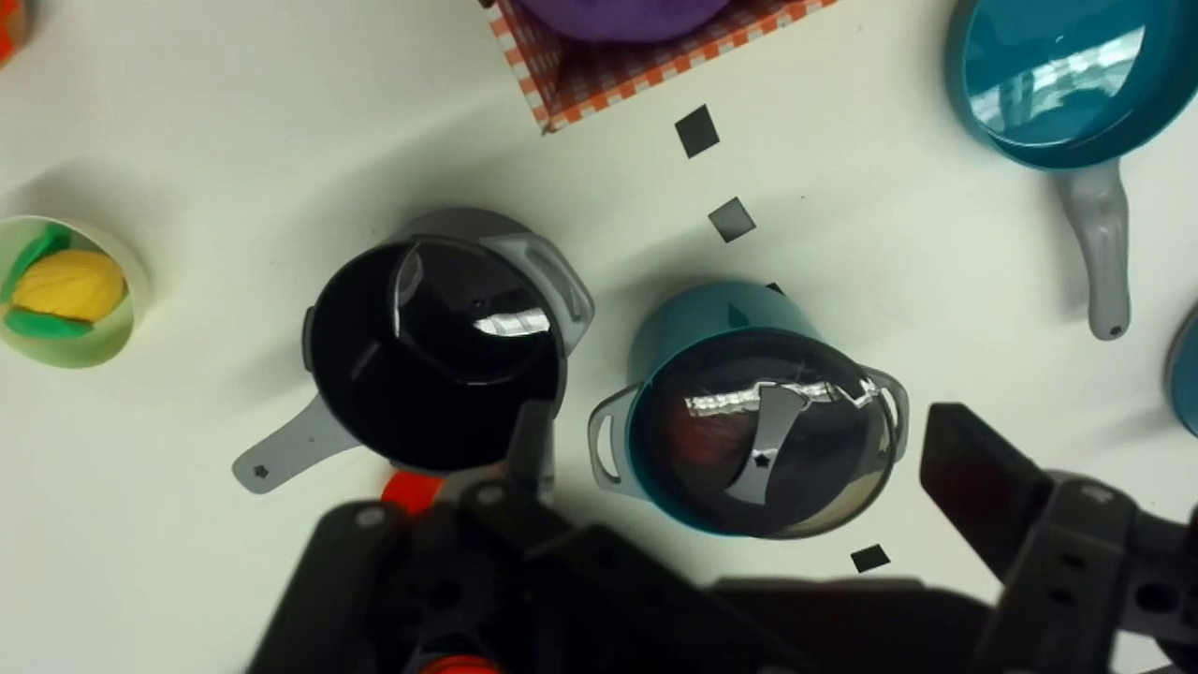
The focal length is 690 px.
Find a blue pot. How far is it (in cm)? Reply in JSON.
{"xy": [721, 314], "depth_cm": 32.0}
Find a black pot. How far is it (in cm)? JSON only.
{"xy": [434, 356], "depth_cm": 38.5}
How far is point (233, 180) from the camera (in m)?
0.35
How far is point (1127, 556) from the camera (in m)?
0.09
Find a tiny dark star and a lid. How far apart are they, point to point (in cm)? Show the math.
Tiny dark star: pixel (763, 461), depth ≈ 31.2 cm
Lid: pixel (739, 431), depth ≈ 31.4 cm
Gap in the image plane ≈ 1.7 cm
Depth gap = 31.4 − 31.2 = 0.2 cm
Straight-line distance = √(gap in the image plane² + depth gap²) = √(1.7² + 0.2²) = 1.7 cm
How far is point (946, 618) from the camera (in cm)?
8.9
